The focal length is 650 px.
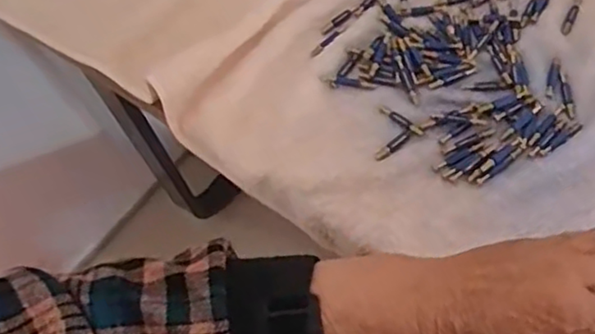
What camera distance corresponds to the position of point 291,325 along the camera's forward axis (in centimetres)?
38.5

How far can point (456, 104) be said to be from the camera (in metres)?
0.456

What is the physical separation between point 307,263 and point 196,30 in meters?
0.222

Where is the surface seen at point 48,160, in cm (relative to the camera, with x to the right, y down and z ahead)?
(-36.7, -1.1, 104.2)

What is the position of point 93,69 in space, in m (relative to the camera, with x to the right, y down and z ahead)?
(-0.154, -0.076, 0.524)

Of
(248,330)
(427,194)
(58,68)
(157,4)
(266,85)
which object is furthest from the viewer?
(58,68)

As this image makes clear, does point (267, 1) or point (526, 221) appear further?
point (267, 1)

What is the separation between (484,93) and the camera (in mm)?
457

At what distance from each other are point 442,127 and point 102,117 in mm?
702

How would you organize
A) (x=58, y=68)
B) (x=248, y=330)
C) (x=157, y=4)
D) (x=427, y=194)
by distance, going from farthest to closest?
(x=58, y=68)
(x=157, y=4)
(x=427, y=194)
(x=248, y=330)

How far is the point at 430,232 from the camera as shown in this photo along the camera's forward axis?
1.373 feet

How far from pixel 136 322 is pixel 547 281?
222 mm

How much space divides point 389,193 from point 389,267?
0.246ft

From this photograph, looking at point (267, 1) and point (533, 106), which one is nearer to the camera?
point (533, 106)

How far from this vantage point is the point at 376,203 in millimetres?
430

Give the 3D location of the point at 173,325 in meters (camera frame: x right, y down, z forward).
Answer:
(-0.064, 0.084, 0.363)

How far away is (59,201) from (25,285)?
2.574 ft

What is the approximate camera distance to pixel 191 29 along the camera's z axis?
1.706 ft

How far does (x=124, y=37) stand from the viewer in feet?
1.736

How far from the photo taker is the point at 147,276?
1.259 ft

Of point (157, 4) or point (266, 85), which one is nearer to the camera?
point (266, 85)

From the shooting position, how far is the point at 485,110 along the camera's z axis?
44.6 cm

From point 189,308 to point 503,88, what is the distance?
263 millimetres
